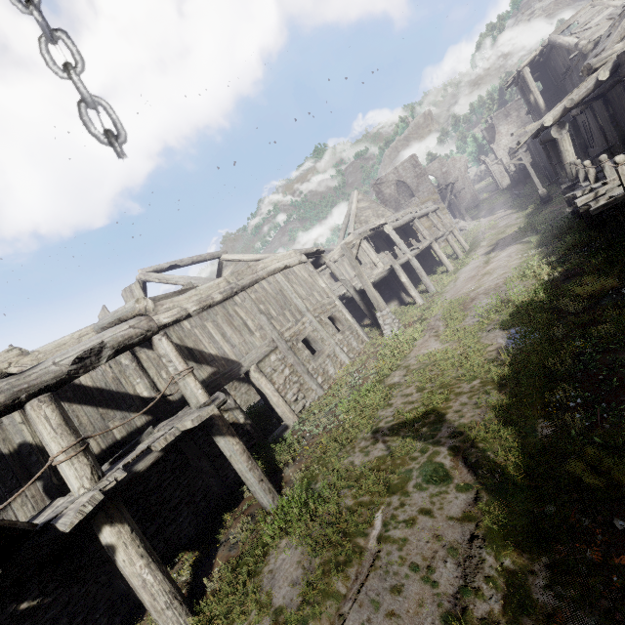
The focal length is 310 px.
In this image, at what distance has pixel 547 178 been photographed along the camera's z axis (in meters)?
37.1

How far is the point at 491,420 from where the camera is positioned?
5.18 m

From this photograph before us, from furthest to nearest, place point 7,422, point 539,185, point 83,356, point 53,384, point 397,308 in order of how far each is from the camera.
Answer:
point 539,185 → point 397,308 → point 7,422 → point 83,356 → point 53,384

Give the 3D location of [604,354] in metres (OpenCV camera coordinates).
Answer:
(5.07, 0.72, 5.43)

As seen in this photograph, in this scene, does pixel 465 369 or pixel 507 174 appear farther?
pixel 507 174

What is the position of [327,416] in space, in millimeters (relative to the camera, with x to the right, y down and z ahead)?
(460, 3162, 9500)

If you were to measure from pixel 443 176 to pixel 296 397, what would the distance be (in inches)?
2279

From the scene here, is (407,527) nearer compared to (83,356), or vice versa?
(407,527)

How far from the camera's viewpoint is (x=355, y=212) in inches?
896

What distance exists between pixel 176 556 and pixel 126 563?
8.51ft

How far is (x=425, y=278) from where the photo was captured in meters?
19.3

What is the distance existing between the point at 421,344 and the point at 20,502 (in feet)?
34.8

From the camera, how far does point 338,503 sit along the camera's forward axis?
5.39 m

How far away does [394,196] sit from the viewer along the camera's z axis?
38.2m

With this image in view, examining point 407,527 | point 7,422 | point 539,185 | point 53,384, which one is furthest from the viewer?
point 539,185

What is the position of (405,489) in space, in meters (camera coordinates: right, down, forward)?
(1.44, 2.74, 4.84)

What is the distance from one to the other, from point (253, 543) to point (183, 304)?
6.96m

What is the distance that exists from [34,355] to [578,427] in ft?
33.9

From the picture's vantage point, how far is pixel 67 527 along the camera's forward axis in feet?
13.0

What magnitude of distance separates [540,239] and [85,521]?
19.0 metres

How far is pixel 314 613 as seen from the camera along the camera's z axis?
376 cm

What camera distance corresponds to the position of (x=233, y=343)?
10.7 meters

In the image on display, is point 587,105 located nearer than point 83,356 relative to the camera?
No
